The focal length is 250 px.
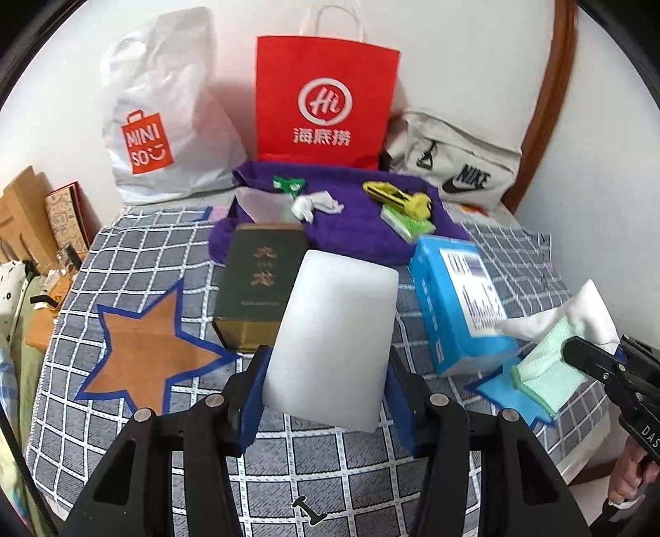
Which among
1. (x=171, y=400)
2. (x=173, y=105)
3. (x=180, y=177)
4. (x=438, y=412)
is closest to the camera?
(x=438, y=412)

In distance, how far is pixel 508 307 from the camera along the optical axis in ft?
0.99

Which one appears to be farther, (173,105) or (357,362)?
(173,105)

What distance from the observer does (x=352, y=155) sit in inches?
16.29

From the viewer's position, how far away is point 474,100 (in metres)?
0.41

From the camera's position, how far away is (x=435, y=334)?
0.24 meters

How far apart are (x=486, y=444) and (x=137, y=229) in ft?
1.49

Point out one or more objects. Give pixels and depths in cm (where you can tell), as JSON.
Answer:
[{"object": "mint-green cloth", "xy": [544, 374]}, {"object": "blue tissue pack", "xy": [453, 305], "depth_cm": 22.6}, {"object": "purple towel", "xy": [354, 231], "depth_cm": 35.6}, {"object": "dark green tin", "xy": [258, 276], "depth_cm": 21.3}, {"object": "red paper bag", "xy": [325, 98], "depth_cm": 32.5}]

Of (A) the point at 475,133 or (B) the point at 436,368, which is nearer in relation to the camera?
(B) the point at 436,368

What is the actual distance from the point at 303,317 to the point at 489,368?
9.53 inches

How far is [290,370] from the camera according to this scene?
9.7 cm

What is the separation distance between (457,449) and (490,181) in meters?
0.57

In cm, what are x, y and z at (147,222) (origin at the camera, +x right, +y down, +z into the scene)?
(-28.6, -10.4, 32.5)

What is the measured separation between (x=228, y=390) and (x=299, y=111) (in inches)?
16.31

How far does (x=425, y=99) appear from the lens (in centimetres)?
42.2

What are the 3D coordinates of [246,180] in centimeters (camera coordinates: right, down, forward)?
(-12.5, -16.9, 36.4)

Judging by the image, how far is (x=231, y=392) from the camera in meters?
0.08

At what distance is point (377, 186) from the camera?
0.39 meters
